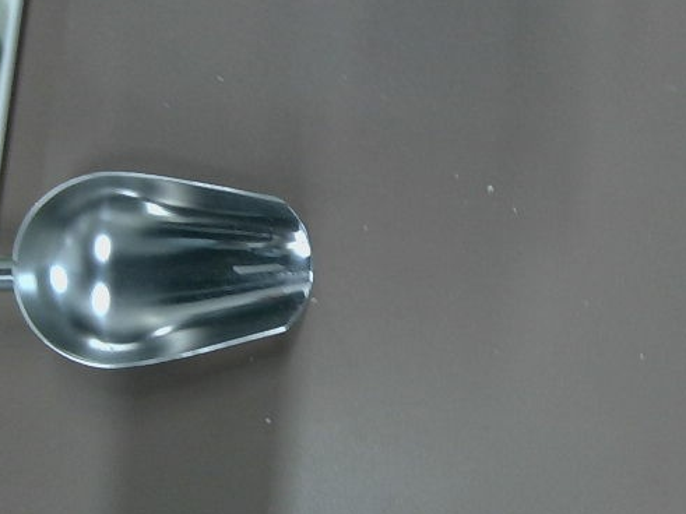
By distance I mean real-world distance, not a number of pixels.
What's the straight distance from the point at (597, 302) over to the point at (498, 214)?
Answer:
About 7.2 cm apart.
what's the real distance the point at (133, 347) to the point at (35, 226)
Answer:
roughly 7.8 cm
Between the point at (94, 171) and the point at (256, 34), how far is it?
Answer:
Just about 12.0 cm.
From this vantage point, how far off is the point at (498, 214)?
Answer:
35.5 cm.
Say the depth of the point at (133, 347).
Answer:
Roughly 33.7 cm from the viewpoint.
